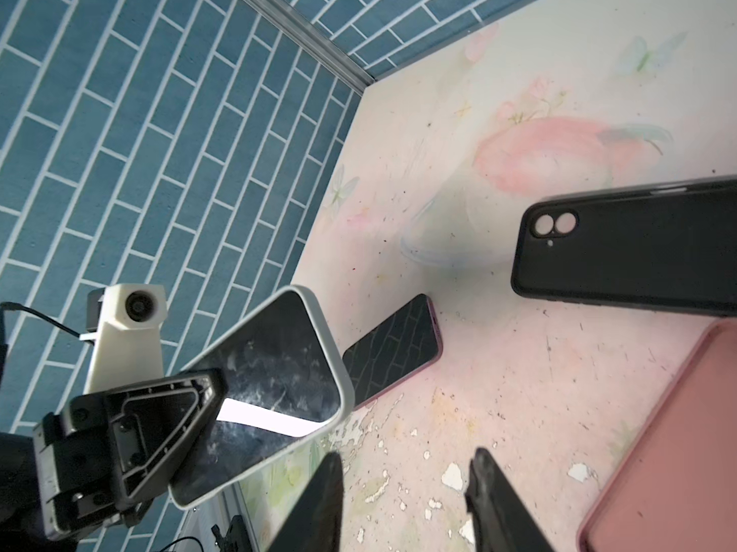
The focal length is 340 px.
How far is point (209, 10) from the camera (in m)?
0.570
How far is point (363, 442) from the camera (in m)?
0.367
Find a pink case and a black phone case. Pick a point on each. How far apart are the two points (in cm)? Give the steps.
Pink case: at (724, 486), depth ~ 16.6 cm
Black phone case: at (684, 248), depth ~ 20.6 cm
Difference across the image ~ 11.2 cm
Depth difference = 20.6 - 16.6 = 4.0 cm
Distance = sqrt(difference across the image**2 + depth difference**2) = sqrt(11.2**2 + 4.0**2) = 11.9 cm
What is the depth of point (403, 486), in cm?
31.0
